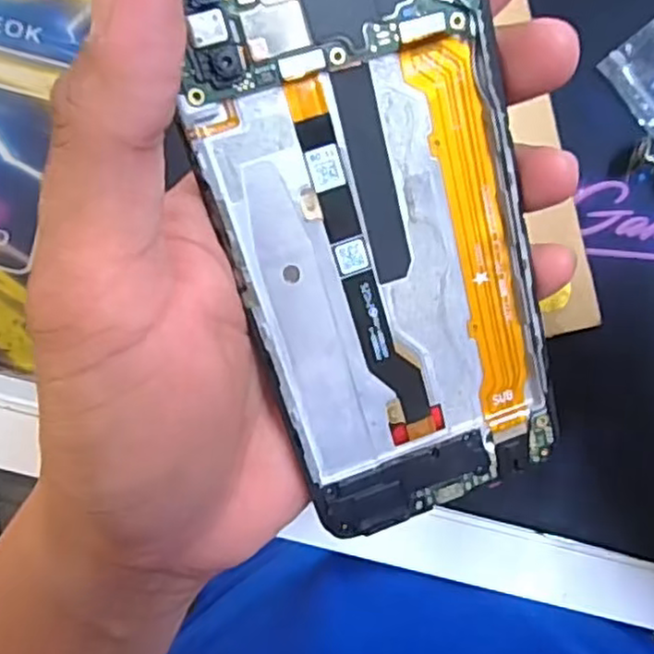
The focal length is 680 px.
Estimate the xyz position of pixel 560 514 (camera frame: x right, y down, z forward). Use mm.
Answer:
(103, 83, 289)

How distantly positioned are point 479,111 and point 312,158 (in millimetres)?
42

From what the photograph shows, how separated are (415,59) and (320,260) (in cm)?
5.0

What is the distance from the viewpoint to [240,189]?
0.160 meters

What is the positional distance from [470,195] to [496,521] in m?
0.173

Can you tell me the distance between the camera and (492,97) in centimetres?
16.2

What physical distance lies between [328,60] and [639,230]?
20.4 centimetres

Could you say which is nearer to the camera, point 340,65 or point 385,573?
point 340,65

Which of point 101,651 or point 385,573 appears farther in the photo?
point 385,573

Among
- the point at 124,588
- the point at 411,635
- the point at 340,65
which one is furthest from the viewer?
the point at 411,635

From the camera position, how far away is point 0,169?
30.9 cm

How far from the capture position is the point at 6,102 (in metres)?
0.311

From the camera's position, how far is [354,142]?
0.161m

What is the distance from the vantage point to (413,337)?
0.179m

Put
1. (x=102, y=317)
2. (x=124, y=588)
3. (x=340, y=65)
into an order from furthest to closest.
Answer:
(x=124, y=588) → (x=340, y=65) → (x=102, y=317)

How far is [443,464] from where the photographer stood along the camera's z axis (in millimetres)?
188

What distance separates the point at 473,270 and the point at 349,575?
162 millimetres

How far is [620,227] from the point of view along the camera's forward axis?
30.3 centimetres

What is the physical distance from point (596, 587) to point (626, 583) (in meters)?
0.015

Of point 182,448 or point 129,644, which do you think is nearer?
point 182,448

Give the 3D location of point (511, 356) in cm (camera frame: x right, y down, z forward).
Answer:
(5.1, 0.8, 18.6)

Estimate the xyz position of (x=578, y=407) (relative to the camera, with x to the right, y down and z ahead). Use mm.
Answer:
(112, 36, 294)

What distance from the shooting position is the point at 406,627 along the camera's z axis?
0.810 feet
